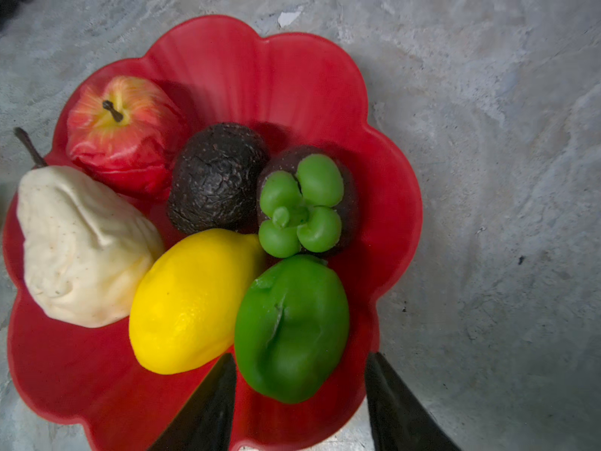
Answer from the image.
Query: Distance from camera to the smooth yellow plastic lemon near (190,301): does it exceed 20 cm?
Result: nope
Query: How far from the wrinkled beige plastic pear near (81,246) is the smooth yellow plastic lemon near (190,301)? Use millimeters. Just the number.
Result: 61
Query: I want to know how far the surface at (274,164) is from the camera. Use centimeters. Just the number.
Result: 13.4
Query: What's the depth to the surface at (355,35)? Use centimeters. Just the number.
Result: 20.8
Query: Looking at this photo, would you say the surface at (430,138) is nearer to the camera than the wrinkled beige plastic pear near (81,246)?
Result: nope
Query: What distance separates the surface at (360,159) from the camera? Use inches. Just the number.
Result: 5.8
